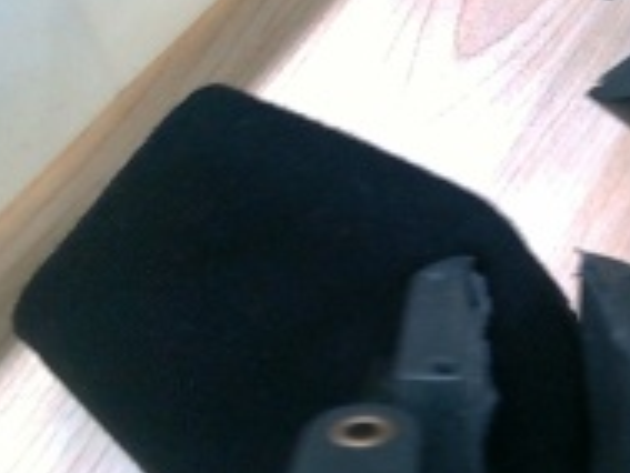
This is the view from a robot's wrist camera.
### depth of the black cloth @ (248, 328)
101 mm

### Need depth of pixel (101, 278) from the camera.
108 mm

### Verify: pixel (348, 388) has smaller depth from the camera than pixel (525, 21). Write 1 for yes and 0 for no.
1

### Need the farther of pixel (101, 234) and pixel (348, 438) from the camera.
Pixel (101, 234)

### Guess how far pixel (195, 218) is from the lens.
106 mm

